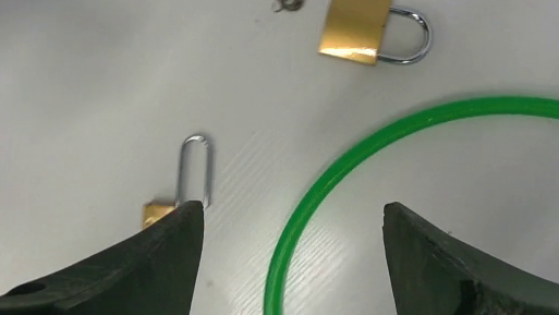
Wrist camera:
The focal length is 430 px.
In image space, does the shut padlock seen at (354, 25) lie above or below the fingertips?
above

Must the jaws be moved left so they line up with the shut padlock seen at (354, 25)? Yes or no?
no

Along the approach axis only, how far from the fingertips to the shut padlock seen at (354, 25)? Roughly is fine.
17 cm

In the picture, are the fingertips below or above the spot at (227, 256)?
above

